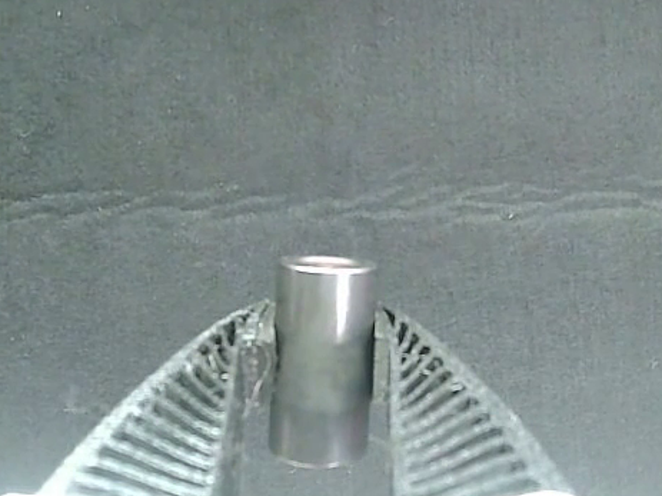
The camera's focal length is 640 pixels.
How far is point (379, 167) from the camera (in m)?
0.290
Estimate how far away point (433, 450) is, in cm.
9.2
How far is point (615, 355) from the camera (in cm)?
30.0
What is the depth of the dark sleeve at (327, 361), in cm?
12.7
